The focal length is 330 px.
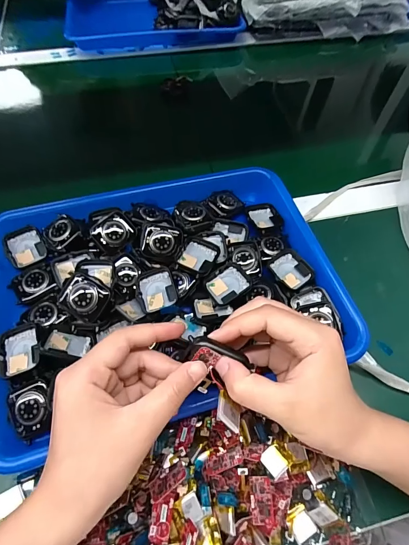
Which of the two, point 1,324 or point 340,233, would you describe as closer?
point 1,324

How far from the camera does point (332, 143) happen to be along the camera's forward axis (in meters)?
1.781

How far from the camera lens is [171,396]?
19.9 cm

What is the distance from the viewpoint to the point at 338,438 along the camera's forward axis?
0.685 ft

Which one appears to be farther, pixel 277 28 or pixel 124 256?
pixel 277 28

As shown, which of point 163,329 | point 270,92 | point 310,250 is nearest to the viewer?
point 163,329

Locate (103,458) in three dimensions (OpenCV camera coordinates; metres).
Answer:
(-0.055, 0.102, 0.181)

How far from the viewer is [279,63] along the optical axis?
67.1cm

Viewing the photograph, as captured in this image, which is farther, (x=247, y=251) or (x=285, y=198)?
(x=285, y=198)

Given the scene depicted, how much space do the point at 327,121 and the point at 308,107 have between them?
0.418 ft

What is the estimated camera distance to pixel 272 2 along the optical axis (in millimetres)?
596

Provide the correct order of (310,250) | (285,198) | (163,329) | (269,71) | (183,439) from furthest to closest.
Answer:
(269,71)
(285,198)
(310,250)
(183,439)
(163,329)

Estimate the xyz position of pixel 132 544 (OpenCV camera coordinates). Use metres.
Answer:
(-0.052, 0.197, 0.238)

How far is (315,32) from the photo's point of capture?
640 mm

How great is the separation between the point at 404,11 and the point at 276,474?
83.1 centimetres

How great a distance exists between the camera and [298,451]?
0.834 feet

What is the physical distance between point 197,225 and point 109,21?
0.566 metres

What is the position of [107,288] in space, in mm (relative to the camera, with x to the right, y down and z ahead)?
(-84, 14, 287)

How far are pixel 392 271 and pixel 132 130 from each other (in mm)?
1019

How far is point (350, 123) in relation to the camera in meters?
1.629

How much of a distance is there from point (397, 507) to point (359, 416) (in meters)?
0.106

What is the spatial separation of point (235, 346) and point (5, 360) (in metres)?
0.193

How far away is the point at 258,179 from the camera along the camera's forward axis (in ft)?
1.290
